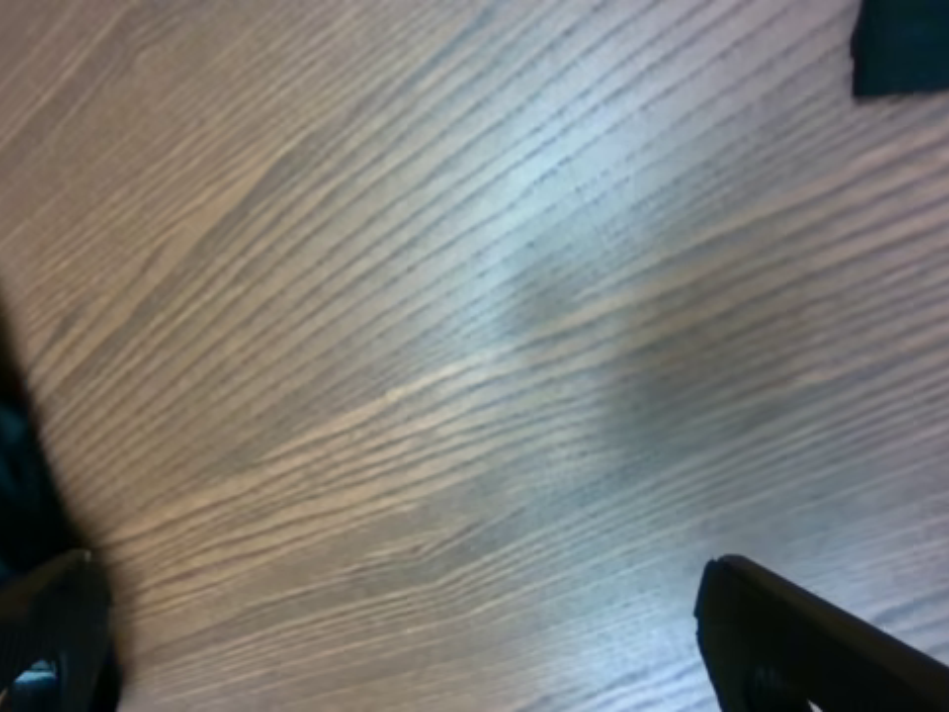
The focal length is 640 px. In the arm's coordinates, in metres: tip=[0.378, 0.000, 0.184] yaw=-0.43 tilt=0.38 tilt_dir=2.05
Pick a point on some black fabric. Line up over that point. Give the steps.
Black fabric: pixel (932, 46)
Spot straight below the gripper: (538, 349)
Offset right in the picture ≈ 0.125 m
Offset up in the picture ≈ 0.112 m
Picture right, in the arm's axes = (cos(yaw), sin(yaw)) = (cos(-0.43), sin(-0.43)) = (0.909, -0.417)
Picture up, in the arm's axes = (-sin(yaw), cos(yaw)) = (0.417, 0.909)
Move = offset right × picture right + offset up × picture up = 0.125 × (0.909, -0.417) + 0.112 × (0.417, 0.909) = (0.160, 0.050) m
Goal = tip + move = (0.378, 0.000) + (0.160, 0.050) = (0.538, 0.050) m
Length of the move = √(0.160² + 0.050²) = 0.168 m
Lined up before moving (within 0.02 m)? 0.168 ≥ 0.02, so no
